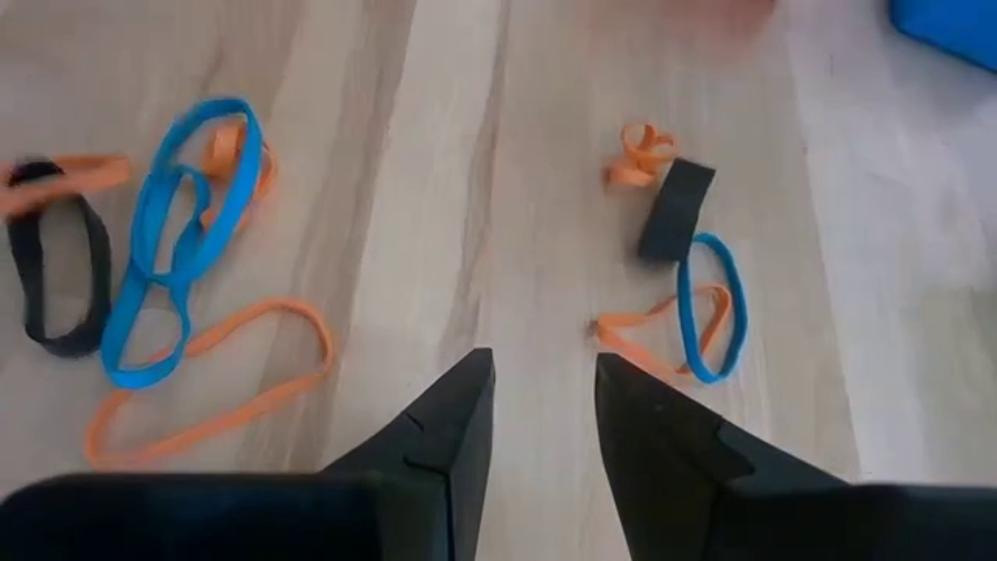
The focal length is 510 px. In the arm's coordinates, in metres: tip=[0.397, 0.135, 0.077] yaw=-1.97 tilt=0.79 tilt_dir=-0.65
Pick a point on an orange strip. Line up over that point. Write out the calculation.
Orange strip: at (95, 172)
Where the gripper would land: (474, 421)
Gap right in the image ≈ -0.127 m
Gap up in the image ≈ 0.065 m
Image right, in the arm's axes = (cos(yaw), sin(yaw)) = (cos(-1.97), sin(-1.97)) = (-0.389, -0.921)
Image up, in the arm's axes = (-sin(yaw), cos(yaw)) = (0.921, -0.389)
Move = gap right * image right + gap up * image up = -0.127 * (-0.389, -0.921) + 0.065 * (0.921, -0.389) = (0.109, 0.092) m
Goal = tip + move = (0.397, 0.135) + (0.109, 0.092) = (0.506, 0.227) m
Length of the move = sqrt(0.109^2 + 0.092^2) = 0.143 m
Lined up before the move (within 0.02 m)? 0.143 >= 0.02, so no
